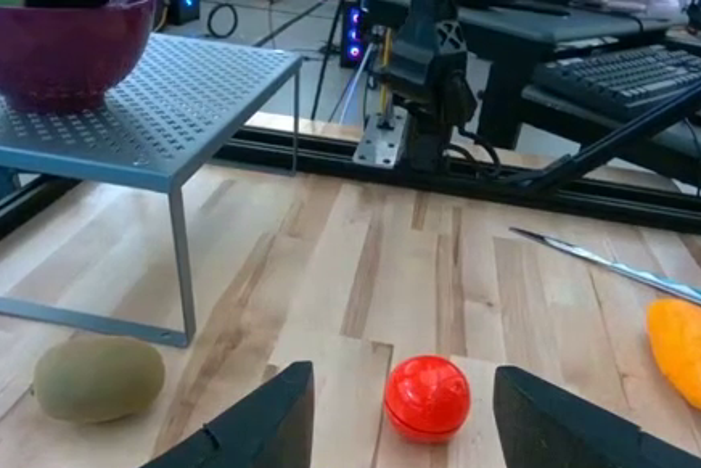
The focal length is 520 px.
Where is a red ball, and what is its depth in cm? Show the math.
Location: (426, 386)
Edges: (385, 398), (470, 398)
Span in pixels = 470 − 385 = 85 px
Real span ≈ 5.2 cm
Distance from the camera = focal length × real span / span in pixels = 520 × 5.2 / 85 = 31.8 cm
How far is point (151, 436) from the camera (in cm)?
31.6
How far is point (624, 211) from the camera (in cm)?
60.7
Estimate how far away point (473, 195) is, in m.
0.620
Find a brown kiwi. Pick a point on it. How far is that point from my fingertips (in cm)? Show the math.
Where the fingertips would meet: at (406, 385), depth ≈ 11.0 cm
Brown kiwi: at (98, 378), depth ≈ 29.5 cm
Forward = object depth − fingertip depth = 29.5 − 11.0 = 18.5 cm
Right of the fingertips ≈ -15.8 cm
Down from the fingertips ≈ 2.9 cm
Distance = √(forward² + right² + down²) = √(18.5² + (-15.8)² + 2.9²) = 24.5 cm
